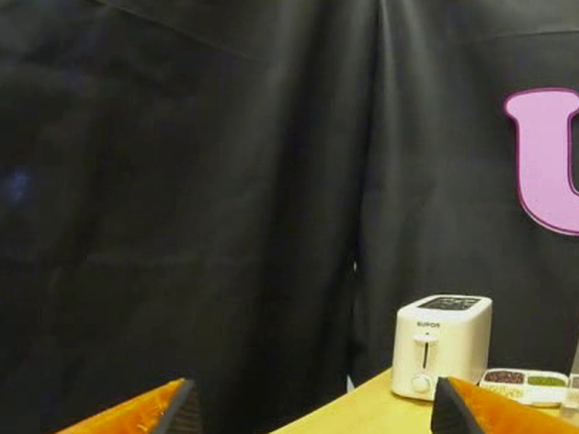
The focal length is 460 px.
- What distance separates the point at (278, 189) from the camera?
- 74.6cm.
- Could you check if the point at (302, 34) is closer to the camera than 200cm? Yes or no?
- Yes.
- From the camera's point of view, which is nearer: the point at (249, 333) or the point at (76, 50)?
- The point at (76, 50).
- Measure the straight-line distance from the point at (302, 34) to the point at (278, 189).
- 32.7cm.
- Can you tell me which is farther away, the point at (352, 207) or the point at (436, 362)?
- The point at (352, 207).
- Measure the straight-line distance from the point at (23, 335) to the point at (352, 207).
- 65.3cm.
